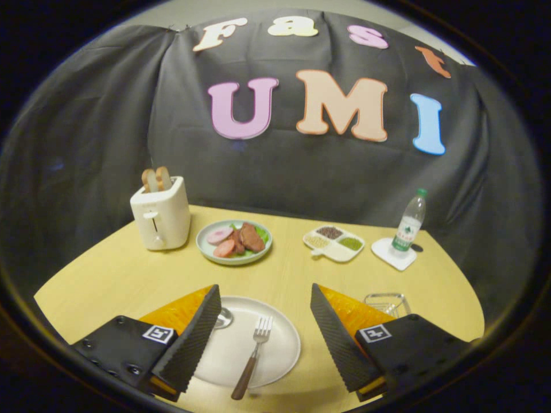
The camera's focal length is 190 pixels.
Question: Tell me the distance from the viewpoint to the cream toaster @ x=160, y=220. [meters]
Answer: 0.410m

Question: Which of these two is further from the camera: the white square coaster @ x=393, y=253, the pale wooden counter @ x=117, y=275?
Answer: The white square coaster

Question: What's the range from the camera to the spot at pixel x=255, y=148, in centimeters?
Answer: 70.9cm

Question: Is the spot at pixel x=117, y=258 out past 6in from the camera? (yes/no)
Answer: Yes

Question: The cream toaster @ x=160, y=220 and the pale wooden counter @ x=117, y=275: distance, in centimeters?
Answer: 21.1cm

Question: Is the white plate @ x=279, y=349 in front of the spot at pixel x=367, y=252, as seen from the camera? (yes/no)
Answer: Yes

